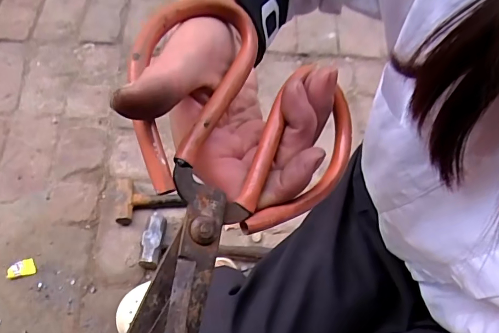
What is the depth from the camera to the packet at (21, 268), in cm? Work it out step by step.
Opposite edges: (6, 272), (36, 266)
Actual size across the view ~ 6.2 cm
Size in the image = sqrt((36 - 6)**2 + (272 - 266)**2) = 31 px
Focal length ~ 420 px
Distance = focal length * actual size / size in the image = 420 * 6.2 / 31 = 84.0 cm
